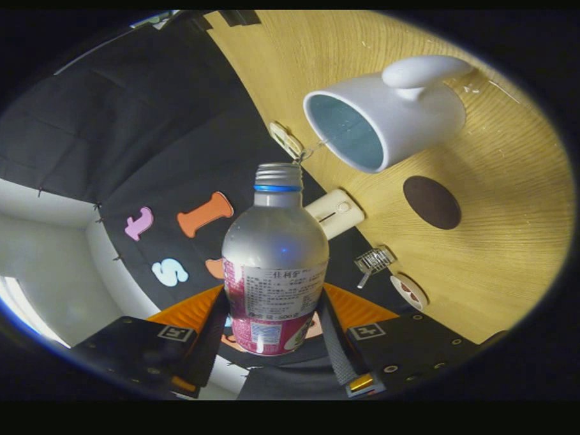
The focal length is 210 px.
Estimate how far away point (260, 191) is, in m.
0.115
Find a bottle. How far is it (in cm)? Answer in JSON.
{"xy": [275, 242], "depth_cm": 10.3}
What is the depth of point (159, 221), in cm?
110.0
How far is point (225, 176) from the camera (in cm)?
104.6
